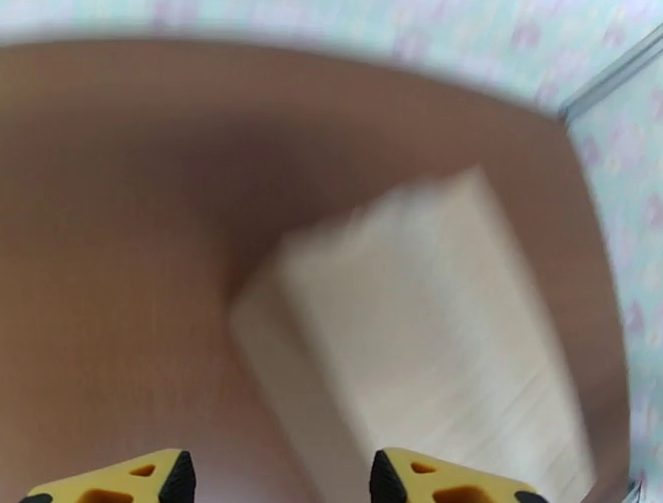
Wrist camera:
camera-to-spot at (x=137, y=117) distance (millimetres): 337
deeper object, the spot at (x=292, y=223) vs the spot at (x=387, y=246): spot at (x=292, y=223)
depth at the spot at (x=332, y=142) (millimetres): 410
